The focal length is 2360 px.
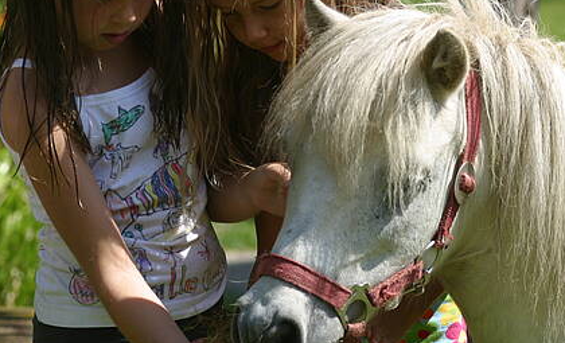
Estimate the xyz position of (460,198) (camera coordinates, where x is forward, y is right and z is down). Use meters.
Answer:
(4.05, 0.30, 0.05)

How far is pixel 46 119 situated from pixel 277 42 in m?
0.68

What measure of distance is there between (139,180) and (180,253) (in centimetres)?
21

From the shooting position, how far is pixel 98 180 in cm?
472

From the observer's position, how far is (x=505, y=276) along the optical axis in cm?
427

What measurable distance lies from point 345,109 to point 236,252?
9076 millimetres

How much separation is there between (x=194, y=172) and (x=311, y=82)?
2.99 ft

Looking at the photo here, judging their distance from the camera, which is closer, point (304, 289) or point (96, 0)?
point (304, 289)

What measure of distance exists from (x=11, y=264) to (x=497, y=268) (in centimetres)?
560

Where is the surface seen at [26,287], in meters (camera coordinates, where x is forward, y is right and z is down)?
(9.64, -1.05, 0.47)

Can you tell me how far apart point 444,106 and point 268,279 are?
42 centimetres

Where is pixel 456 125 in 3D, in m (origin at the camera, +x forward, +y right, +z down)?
(4.03, 0.30, -0.08)

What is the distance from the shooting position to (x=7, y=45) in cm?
476

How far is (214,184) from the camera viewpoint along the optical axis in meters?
5.07

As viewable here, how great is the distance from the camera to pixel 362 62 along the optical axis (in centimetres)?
398

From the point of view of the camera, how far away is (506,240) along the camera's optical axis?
4.22 m

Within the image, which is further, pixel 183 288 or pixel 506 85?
pixel 183 288

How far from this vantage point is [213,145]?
16.2 ft

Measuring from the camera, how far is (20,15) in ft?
15.4

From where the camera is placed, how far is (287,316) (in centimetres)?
381

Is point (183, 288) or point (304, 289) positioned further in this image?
point (183, 288)
